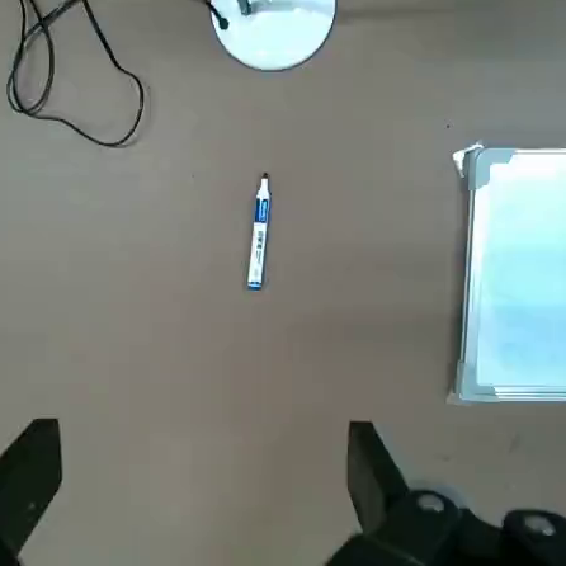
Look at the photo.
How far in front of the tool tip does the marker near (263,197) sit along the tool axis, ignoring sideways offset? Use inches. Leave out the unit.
17.0
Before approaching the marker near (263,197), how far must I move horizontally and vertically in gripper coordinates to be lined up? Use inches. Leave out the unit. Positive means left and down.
[-1.4, -3.1]
